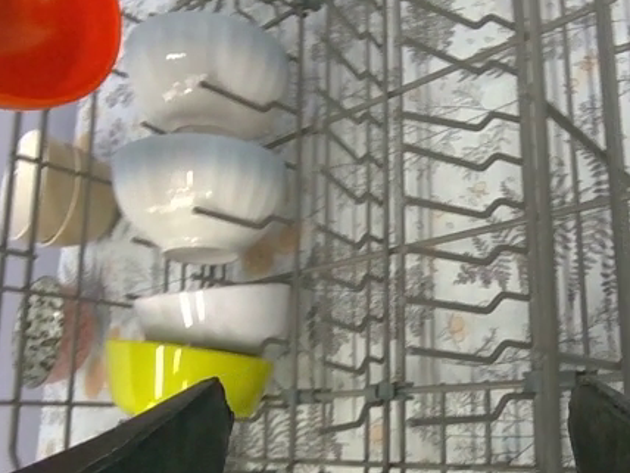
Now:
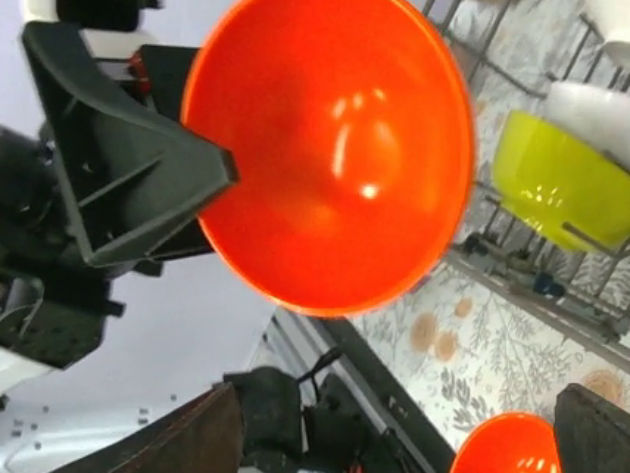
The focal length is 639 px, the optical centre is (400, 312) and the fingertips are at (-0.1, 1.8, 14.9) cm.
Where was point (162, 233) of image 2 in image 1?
out of view
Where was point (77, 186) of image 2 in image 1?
out of view
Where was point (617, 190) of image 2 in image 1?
[223, 367]
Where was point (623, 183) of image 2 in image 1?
[224, 359]
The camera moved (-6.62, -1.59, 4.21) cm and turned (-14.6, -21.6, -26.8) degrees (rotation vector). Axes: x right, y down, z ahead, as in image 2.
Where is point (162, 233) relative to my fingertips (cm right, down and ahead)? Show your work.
Same point in image 1: out of view, so can't triangulate
Depth by eye: about 24.0 cm
Right of the camera = (x - centre x) * depth / focal length = (162 - 400) * 24.0 / 639 = -8.9 cm
Down from the camera = (y - centre y) * depth / focal length = (233 - 312) * 24.0 / 639 = -3.0 cm
From the fingertips = (right, down, depth) - fingertips = (-8.9, -3.0, 24.0) - (-0.1, 1.8, 14.9) = (-8.8, -4.8, 9.1) cm
Between the fingers? no
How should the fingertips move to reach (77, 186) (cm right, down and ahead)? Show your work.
Same point in image 1: out of view, so can't triangulate
Depth by eye: about 24.9 cm
Right of the camera = (x - centre x) * depth / focal length = (77 - 400) * 24.9 / 639 = -12.6 cm
Down from the camera = (y - centre y) * depth / focal length = (186 - 312) * 24.9 / 639 = -4.9 cm
From the fingertips = (right, down, depth) - fingertips = (-12.6, -4.9, 24.9) - (-0.1, 1.8, 14.9) = (-12.5, -6.7, 10.0) cm
Between the fingers? no
